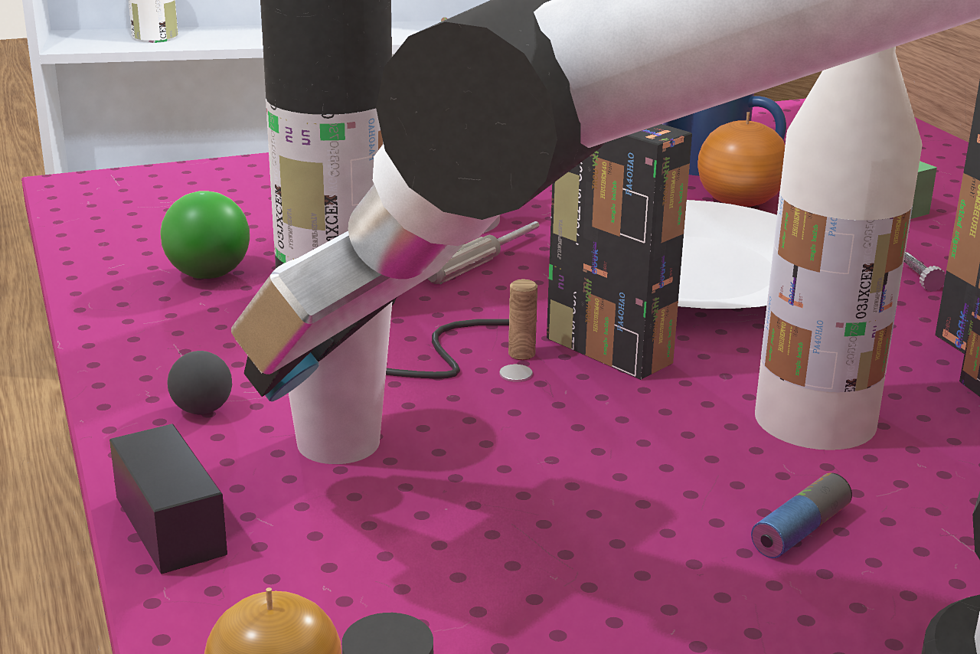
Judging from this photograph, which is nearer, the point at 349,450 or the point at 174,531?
the point at 174,531

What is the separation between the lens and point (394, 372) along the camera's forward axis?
2.990 feet

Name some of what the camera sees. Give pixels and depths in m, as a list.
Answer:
- bolt (927, 275): 1.044 m
- ball (199, 382): 0.840 m

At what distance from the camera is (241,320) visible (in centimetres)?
63.5

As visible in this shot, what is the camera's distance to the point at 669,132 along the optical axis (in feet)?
2.830

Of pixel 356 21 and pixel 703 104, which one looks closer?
pixel 703 104

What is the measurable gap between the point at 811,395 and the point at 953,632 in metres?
0.222

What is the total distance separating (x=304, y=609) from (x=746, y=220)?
65.0 centimetres

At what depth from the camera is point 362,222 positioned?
2.040 feet

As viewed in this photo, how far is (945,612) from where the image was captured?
0.638 metres

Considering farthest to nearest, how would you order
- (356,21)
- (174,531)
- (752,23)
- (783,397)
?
(356,21)
(783,397)
(174,531)
(752,23)

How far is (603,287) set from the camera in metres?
0.912

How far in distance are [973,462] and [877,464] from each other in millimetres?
59

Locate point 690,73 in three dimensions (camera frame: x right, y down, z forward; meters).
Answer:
(0.074, -0.094, 0.507)

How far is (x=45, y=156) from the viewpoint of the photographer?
2.485 metres

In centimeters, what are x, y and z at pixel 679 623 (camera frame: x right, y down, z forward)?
(9.4, 14.8, 68.3)

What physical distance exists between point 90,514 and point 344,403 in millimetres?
153

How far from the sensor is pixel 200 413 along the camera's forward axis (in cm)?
85.6
